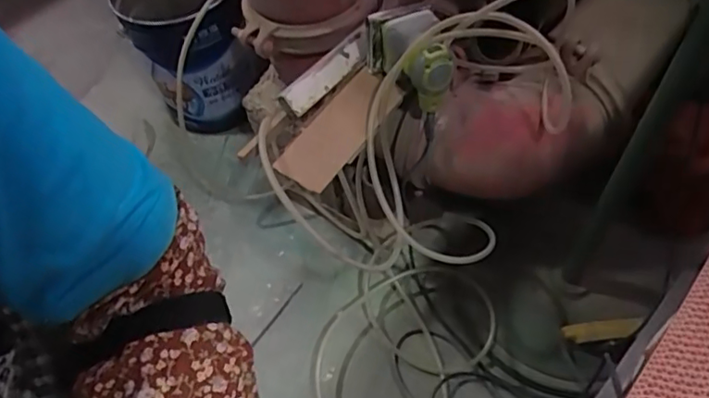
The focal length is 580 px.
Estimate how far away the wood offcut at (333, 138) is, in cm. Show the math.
Edges: (380, 77), (288, 177)
Real size ≈ 21.5 cm
Size in the image = √((380 − 288)² + (177 − 77)²) = 136 px
Depth = focal length × real size / size in the image = 580 × 21.5 / 136 = 91.7 cm
